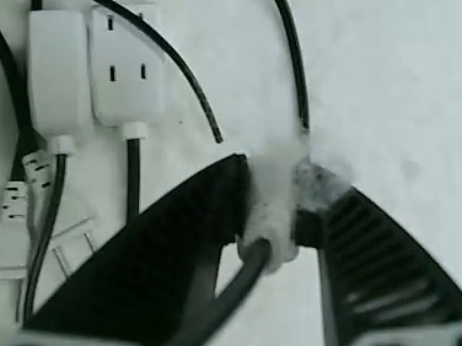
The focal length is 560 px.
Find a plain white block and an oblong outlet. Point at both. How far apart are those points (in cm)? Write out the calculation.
Plain white block: pixel (59, 69), depth ~ 21.6 cm
Oblong outlet: pixel (128, 63), depth ~ 22.7 cm
Offset in the image plane ~ 2.4 cm
Depth offset = 22.7 - 21.6 = 1.1 cm
Total distance = sqrt(offset in the image plane**2 + depth offset**2) = sqrt(2.4**2 + 1.1**2) = 2.6 cm
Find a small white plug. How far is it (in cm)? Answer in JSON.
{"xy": [270, 209], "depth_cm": 12.0}
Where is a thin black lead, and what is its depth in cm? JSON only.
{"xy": [293, 47], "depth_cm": 25.7}
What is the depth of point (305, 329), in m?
0.229
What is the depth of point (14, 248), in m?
0.210
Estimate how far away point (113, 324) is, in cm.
8.3
